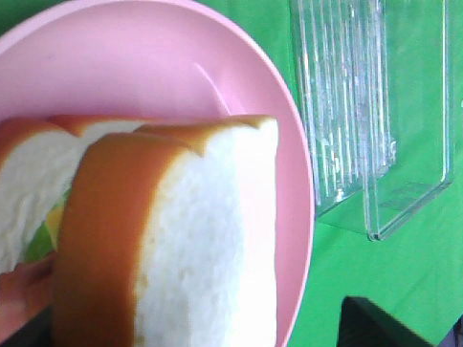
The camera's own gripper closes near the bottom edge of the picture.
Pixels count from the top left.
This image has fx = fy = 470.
Query: Checking alignment with the plate at (123, 57): does the arm go left or right? Tell me briefly.
Result: Left.
Query: Are the gripper fingertips closer than 0.4 inches to the bread slice at (164, 319)?
Result: no
Query: How much do I need to move up or down, in my own frame, to center the gripper on the plate at (123, 57)? Tell me briefly.
Result: 2.4 inches up in the wrist view.
Query: How far ahead of the fingertips is the plate at (123, 57), measured along the gripper's pointing direction? Tell me briefly.
Result: Around 4.0 inches to go.
